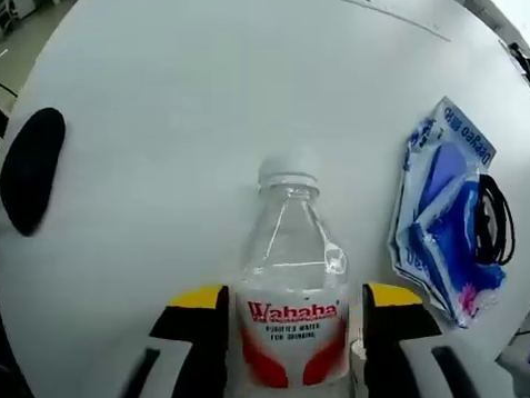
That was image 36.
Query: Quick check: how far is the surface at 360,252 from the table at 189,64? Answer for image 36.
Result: ~20.4 centimetres
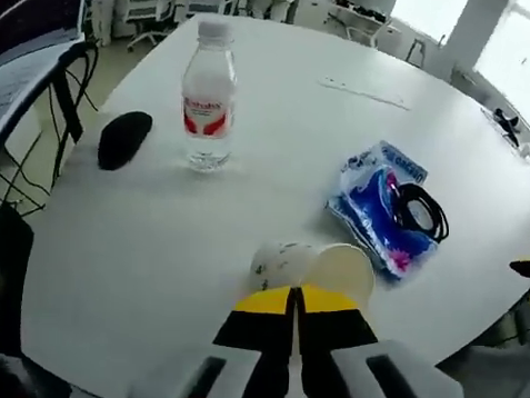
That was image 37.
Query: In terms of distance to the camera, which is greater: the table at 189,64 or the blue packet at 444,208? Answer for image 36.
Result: the table
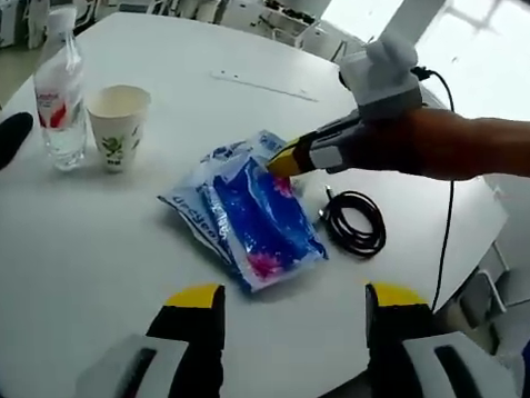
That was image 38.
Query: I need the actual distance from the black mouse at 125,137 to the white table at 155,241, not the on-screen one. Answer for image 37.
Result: ~14.6 centimetres
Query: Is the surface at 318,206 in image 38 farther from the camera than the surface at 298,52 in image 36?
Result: yep
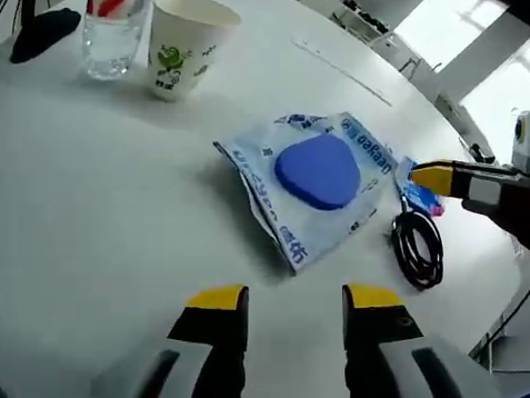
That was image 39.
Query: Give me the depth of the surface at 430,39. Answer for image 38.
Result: ~177.2 centimetres
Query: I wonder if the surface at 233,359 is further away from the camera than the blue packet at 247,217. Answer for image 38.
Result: nope
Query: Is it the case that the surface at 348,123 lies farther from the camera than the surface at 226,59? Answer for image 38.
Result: nope
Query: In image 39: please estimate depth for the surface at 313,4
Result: ~214.2 centimetres
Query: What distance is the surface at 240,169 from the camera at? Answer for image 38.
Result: ~26.4 centimetres
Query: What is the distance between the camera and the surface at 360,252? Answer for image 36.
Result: ~15.1 centimetres
